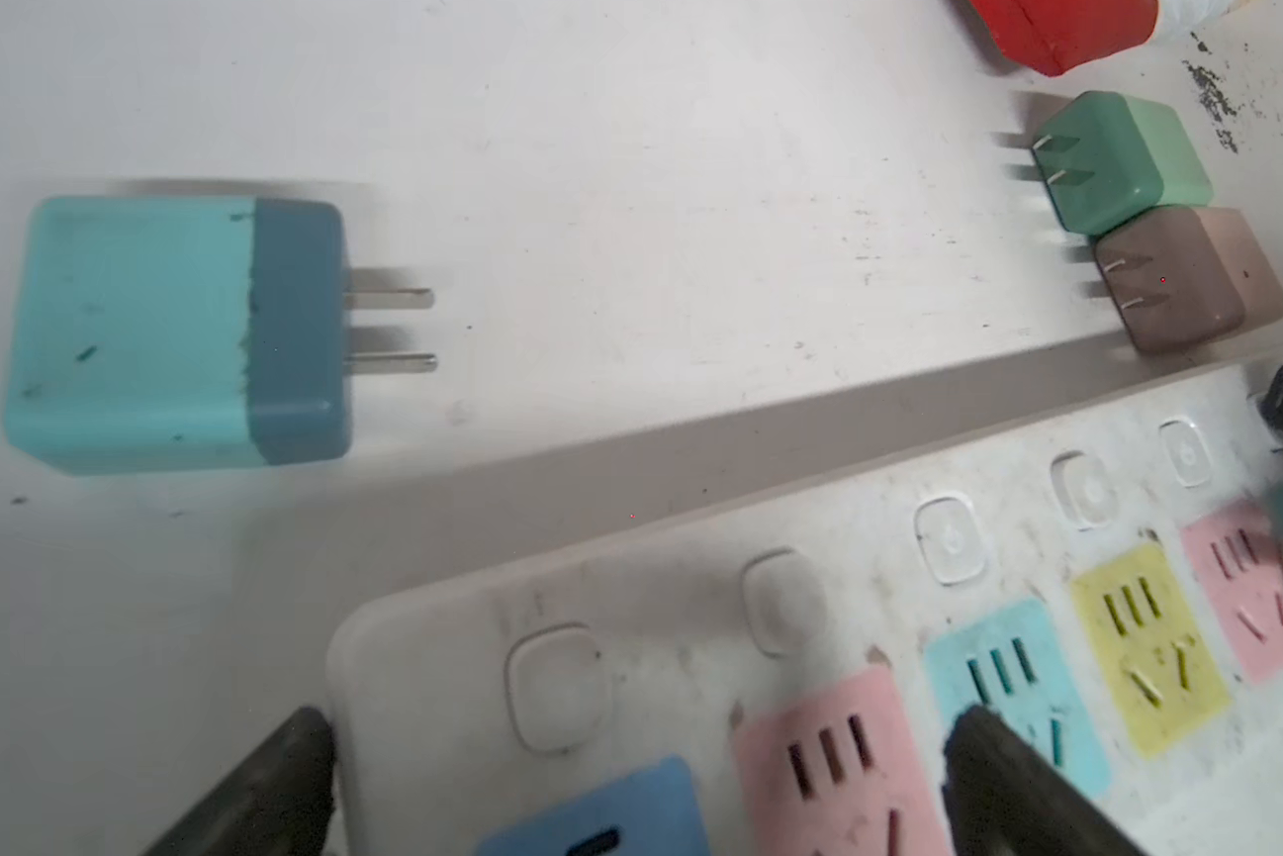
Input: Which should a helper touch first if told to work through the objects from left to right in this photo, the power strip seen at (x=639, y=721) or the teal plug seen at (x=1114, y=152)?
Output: the power strip
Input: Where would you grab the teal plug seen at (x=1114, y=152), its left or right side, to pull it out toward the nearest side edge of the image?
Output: right
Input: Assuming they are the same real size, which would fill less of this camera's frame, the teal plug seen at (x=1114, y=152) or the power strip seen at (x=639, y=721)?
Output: the teal plug
